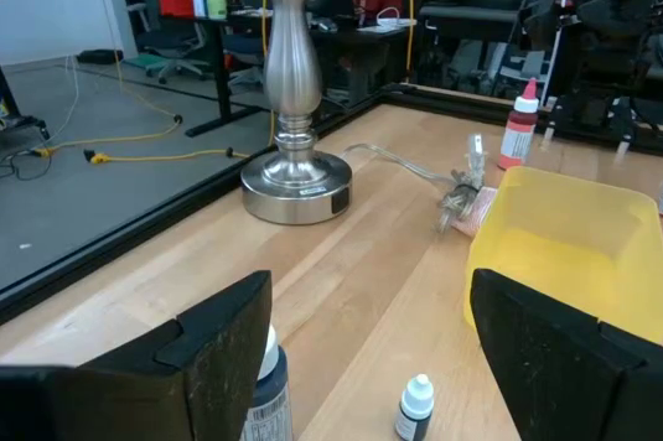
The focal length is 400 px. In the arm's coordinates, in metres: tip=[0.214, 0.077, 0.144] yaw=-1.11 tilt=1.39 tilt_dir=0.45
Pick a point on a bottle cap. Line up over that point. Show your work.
Bottle cap: pixel (419, 393)
Spot straight below the gripper: below the image
Error right in the image ≈ 0.041 m
Error up in the image ≈ 0.054 m
Image right, in the arm's axes = (cos(yaw), sin(yaw)) = (cos(-1.11), sin(-1.11)) = (0.445, -0.896)
Image up, in the arm's axes = (-sin(yaw), cos(yaw)) = (0.896, 0.445)
Move = error right × image right + error up × image up = 0.041 × (0.445, -0.896) + 0.054 × (0.896, 0.445) = (0.067, -0.013) m
Target = tip + move = (0.214, 0.077) + (0.067, -0.013) = (0.281, 0.064) m
Length of the move = √(0.067² + (-0.013)²) = 0.068 m
Already lined up (within 0.02 m)? 0.068 ≥ 0.02, so no
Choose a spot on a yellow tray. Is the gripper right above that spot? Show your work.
Yellow tray: pixel (570, 234)
Spot straight below the gripper: below the image
Error right in the image ≈ 0.231 m
Error up in the image ≈ 0.252 m
Image right, in the arm's axes = (cos(yaw), sin(yaw)) = (cos(-1.11), sin(-1.11)) = (0.445, -0.896)
Image up, in the arm's axes = (-sin(yaw), cos(yaw)) = (0.896, 0.445)
Move = error right × image right + error up × image up = 0.231 × (0.445, -0.896) + 0.252 × (0.896, 0.445) = (0.329, -0.095) m
Target = tip + move = (0.214, 0.077) + (0.329, -0.095) = (0.543, -0.018) m
Length of the move = √(0.329² + (-0.095)²) = 0.342 m
Lined up (within 0.02 m)? 0.342 ≥ 0.02, so no
